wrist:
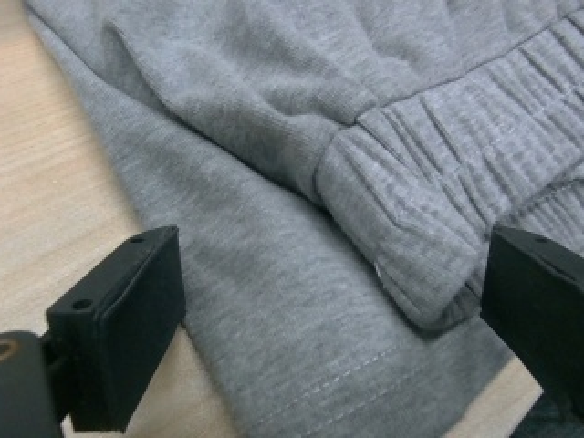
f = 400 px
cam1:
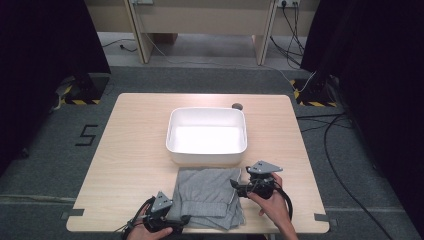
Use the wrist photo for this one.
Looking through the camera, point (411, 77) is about 5.2 inches away.
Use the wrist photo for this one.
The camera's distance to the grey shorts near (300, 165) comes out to 4.5 inches.
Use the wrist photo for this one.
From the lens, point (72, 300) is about 2.4 inches away.
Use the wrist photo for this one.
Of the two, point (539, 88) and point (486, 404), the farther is point (539, 88).
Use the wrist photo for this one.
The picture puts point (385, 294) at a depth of 4.2 inches.
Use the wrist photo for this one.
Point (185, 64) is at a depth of 4.7 inches.
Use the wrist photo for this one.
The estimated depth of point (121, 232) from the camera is 4.4 inches.
